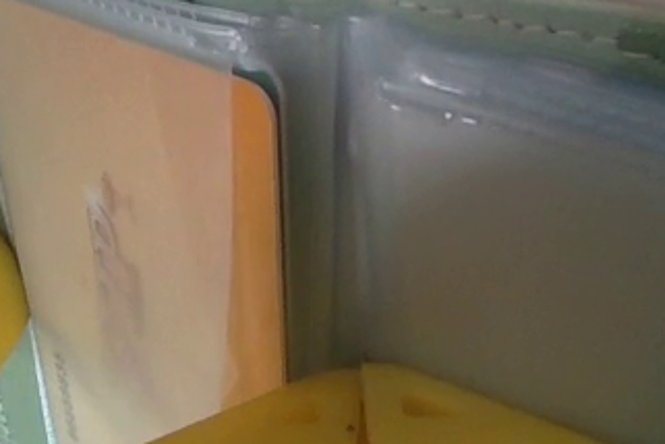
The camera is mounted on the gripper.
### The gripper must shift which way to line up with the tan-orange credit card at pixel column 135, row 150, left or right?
left

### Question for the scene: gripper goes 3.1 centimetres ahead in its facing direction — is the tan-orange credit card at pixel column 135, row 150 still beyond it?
no

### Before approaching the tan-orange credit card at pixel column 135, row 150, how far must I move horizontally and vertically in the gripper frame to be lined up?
left 2.7 centimetres; up 2.4 centimetres

